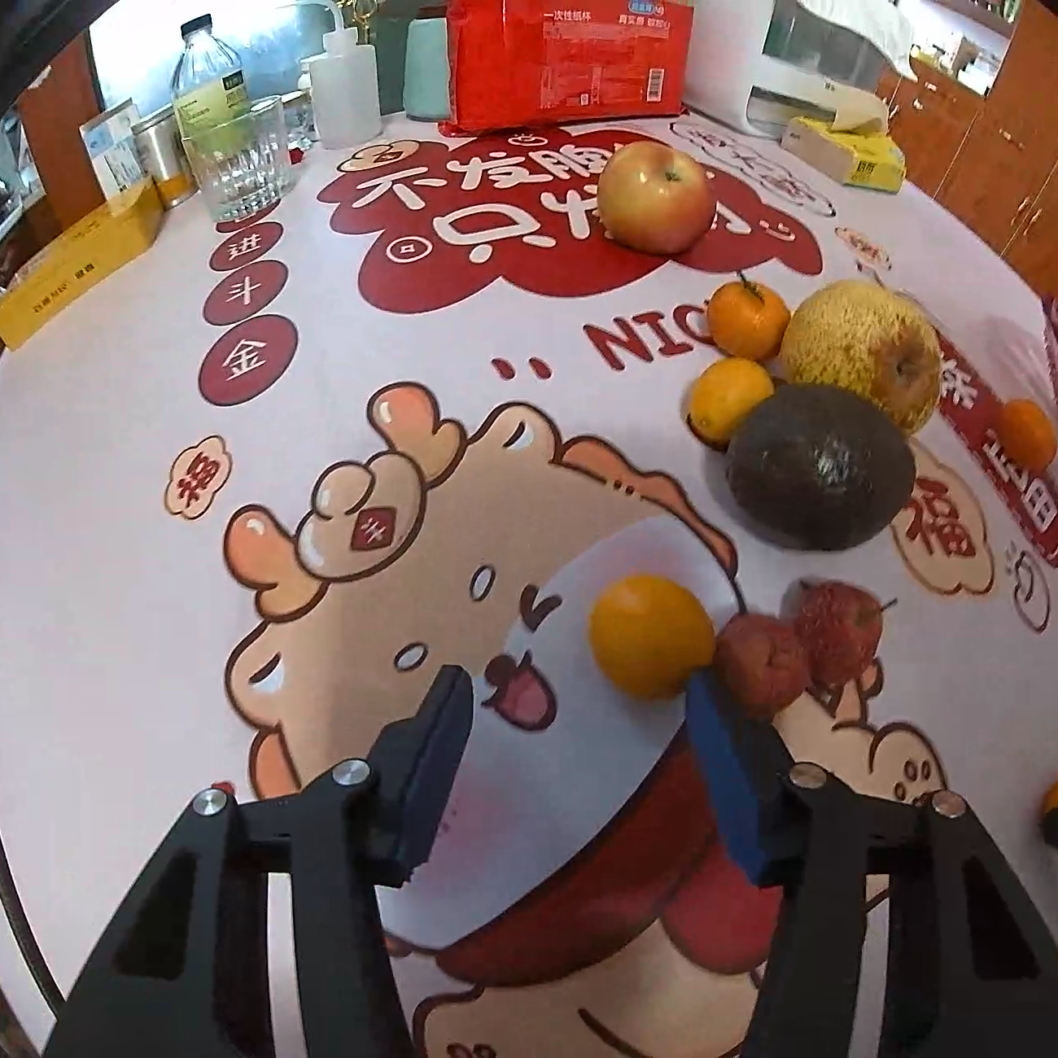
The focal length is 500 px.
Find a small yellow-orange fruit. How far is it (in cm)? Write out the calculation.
Position in the image: (649, 636)
Endpoints: (606, 676), (690, 592)
Span in the image = √((690 − 606)² + (676 − 592)²) = 119 px
Actual span ≈ 3.0 cm
Depth = focal length × actual span ÷ span in the image = 500 × 3.0 ÷ 119 = 12.6 cm
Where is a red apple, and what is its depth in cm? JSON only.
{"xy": [657, 200], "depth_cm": 20.5}
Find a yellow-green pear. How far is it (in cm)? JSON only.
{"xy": [861, 351], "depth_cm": 14.5}
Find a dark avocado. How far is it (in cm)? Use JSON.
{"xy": [820, 469], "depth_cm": 13.0}
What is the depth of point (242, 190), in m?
0.239
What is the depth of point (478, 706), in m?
0.137
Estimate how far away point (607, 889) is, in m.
0.118
